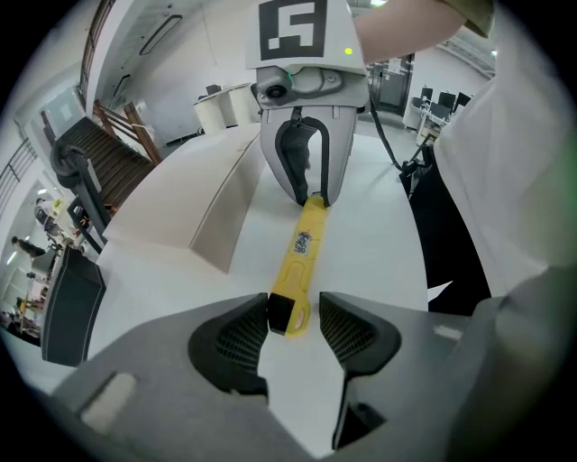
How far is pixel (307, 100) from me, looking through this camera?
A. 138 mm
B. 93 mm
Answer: B
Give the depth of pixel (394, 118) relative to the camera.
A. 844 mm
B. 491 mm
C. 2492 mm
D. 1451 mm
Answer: C
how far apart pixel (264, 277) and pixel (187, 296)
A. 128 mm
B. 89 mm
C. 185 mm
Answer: B
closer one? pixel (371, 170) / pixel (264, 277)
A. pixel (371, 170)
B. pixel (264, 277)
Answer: B
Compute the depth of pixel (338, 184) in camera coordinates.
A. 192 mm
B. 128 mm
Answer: B
